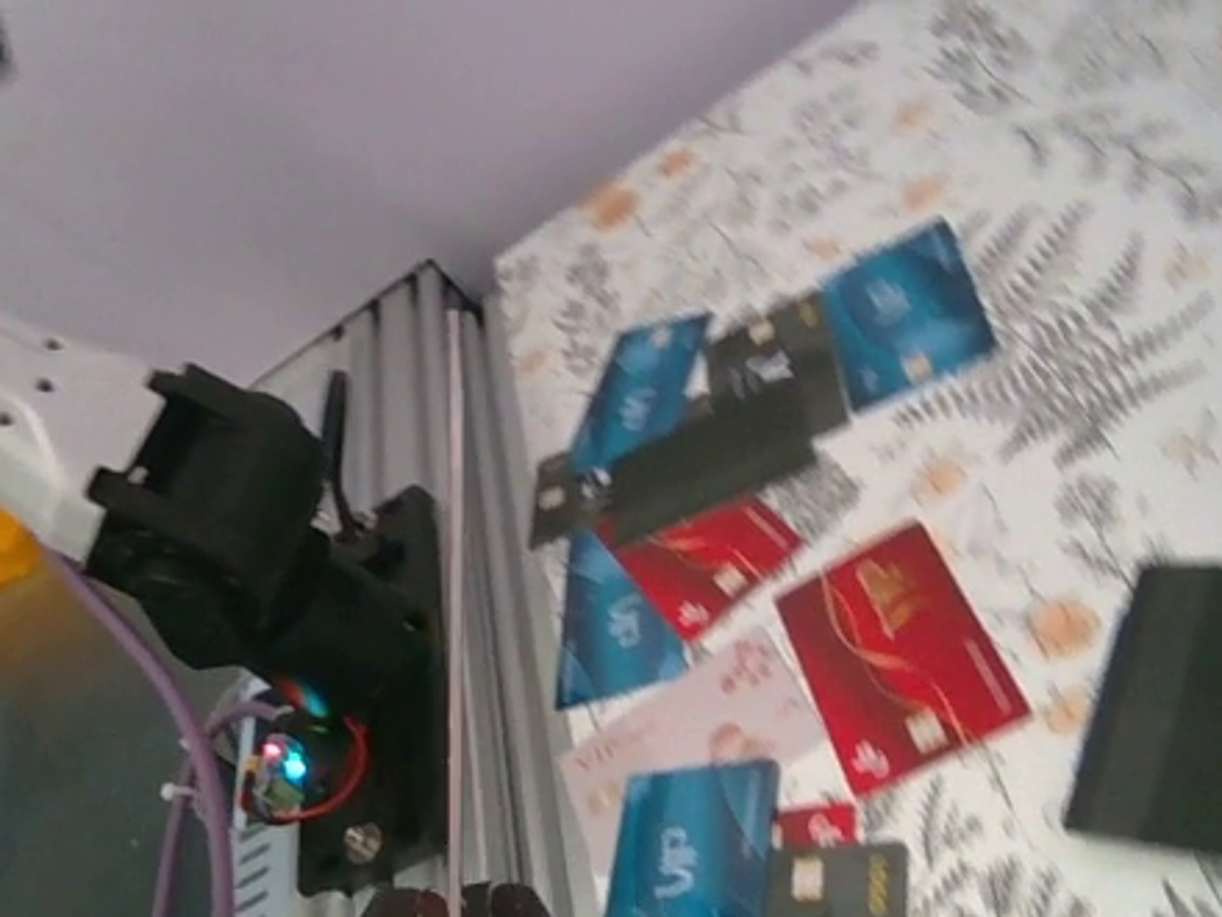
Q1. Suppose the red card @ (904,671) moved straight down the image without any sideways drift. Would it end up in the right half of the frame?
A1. Yes.

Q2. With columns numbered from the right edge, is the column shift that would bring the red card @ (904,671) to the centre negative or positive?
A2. Positive.

